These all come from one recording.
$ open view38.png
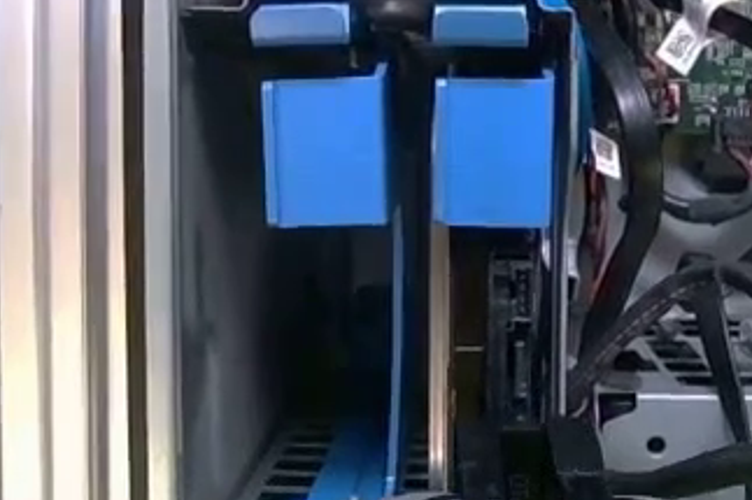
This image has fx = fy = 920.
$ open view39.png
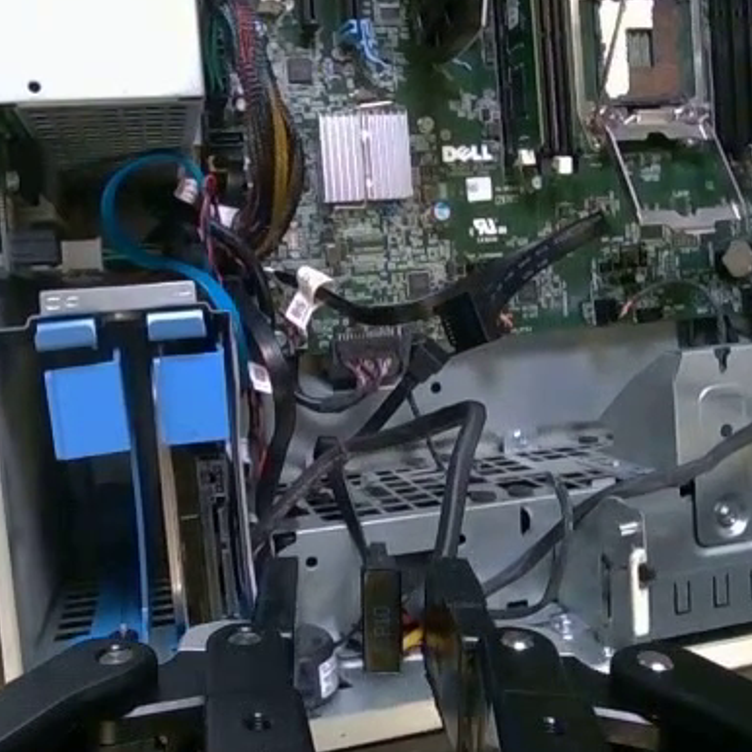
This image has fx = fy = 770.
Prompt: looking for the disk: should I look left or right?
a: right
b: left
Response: b

